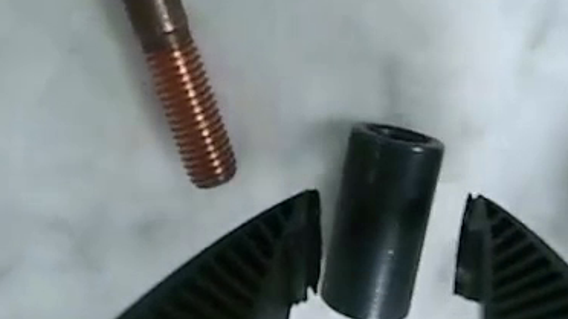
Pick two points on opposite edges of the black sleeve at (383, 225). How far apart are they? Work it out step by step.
Physical size ≈ 1.6 cm
Opposite edges: (335, 215), (425, 234)
Size in the image = √((425 - 335)² + (234 - 215)²) = 92 px
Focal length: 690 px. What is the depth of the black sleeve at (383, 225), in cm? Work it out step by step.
Distance from the camera = focal length · physical size / size in the image = 690 · 1.6 / 92 = 12.0 cm
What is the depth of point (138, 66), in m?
0.12
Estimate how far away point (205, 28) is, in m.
0.12
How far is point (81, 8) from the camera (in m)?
0.12
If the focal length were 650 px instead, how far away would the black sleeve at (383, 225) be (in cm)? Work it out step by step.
Distance from the camera = focal length · physical size / size in the image = 650 · 1.6 / 92 = 11.3 cm
